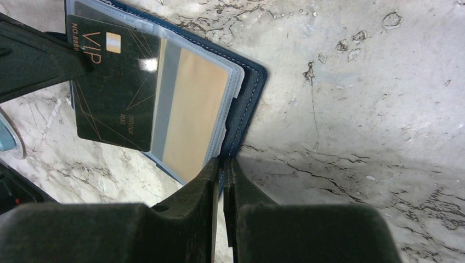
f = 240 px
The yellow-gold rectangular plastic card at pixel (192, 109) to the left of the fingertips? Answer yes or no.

yes

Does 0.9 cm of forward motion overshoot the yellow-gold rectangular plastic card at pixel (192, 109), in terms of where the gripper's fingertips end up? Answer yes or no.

no

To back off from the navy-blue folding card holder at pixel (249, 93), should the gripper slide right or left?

left

